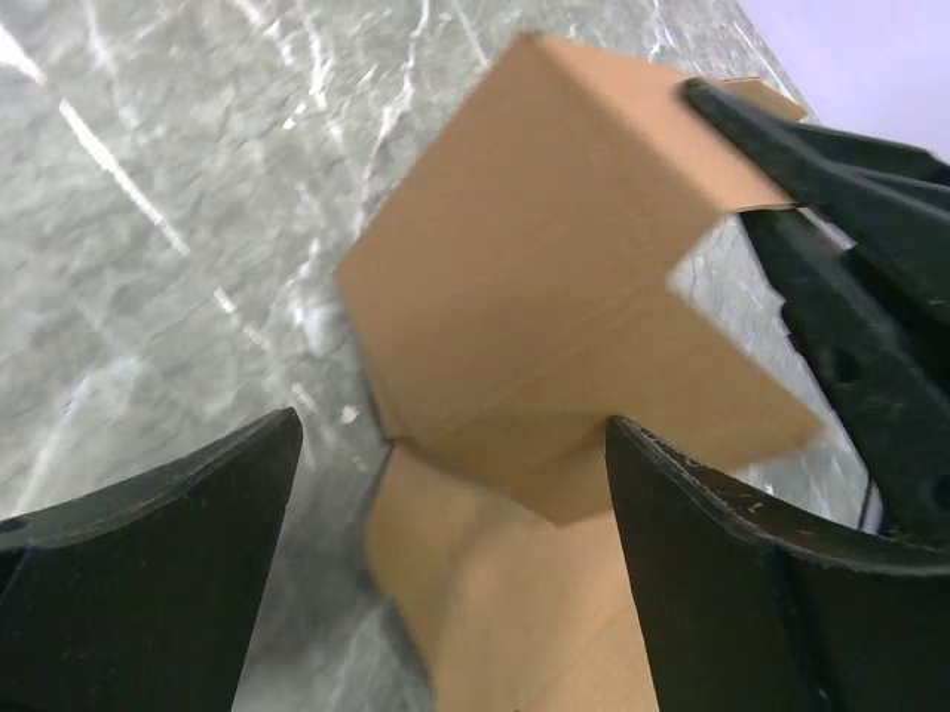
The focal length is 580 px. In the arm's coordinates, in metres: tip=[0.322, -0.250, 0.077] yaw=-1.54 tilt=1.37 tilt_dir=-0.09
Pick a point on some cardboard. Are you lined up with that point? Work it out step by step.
Cardboard: at (515, 315)
Where the gripper would land if lowered vertically: (359, 480)
Error right in the picture ≈ 0.005 m
Error up in the picture ≈ 0.024 m
Picture right, in the arm's axes = (cos(yaw), sin(yaw)) = (cos(-1.54), sin(-1.54)) = (0.031, -1.000)
Picture up, in the arm's axes = (-sin(yaw), cos(yaw)) = (1.000, 0.031)
Move = error right * picture right + error up * picture up = 0.005 * (0.031, -1.000) + 0.024 * (1.000, 0.031) = (0.024, -0.004) m
New position = tip + move = (0.322, -0.250) + (0.024, -0.004) = (0.346, -0.254) m
Length of the move = sqrt(0.024^2 + (-0.004)^2) = 0.024 m
Lined up (within 0.02 m)? 0.024 >= 0.02, so no
